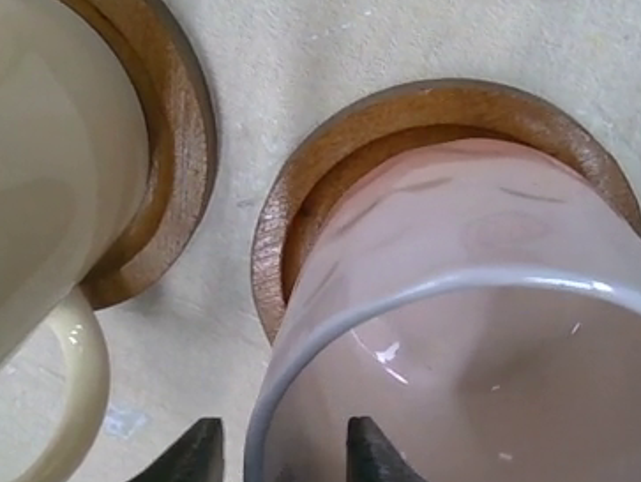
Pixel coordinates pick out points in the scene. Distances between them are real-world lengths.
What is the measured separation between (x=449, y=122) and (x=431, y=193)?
4.7cm

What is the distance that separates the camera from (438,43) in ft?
0.589

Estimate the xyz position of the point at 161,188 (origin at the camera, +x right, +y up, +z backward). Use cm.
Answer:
(-4.4, 1.4, -19.3)

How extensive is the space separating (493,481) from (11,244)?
124 millimetres

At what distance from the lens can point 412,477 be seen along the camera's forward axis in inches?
4.05

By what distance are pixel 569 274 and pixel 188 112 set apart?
0.118 metres

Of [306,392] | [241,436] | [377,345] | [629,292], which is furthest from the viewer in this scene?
[241,436]

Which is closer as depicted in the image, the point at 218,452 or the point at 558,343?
the point at 218,452

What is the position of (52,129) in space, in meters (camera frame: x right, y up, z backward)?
(-0.055, 0.022, -0.143)

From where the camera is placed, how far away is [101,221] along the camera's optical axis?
16.5cm

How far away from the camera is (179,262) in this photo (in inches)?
8.34

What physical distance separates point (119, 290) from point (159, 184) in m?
0.036

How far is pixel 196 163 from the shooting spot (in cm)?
18.9

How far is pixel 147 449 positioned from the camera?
9.60 inches

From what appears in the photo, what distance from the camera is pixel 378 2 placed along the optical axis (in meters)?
0.177

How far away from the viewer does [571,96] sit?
18.1cm

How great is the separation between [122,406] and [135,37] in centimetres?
12.6

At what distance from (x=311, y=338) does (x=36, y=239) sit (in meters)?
0.061

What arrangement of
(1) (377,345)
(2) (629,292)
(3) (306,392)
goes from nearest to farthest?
(2) (629,292) < (3) (306,392) < (1) (377,345)

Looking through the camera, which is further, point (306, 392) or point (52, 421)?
point (52, 421)

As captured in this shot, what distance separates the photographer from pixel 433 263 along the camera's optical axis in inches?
4.12

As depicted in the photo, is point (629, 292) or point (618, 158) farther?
point (618, 158)

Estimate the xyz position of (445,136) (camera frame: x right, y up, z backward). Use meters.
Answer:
(0.032, 0.026, -0.180)
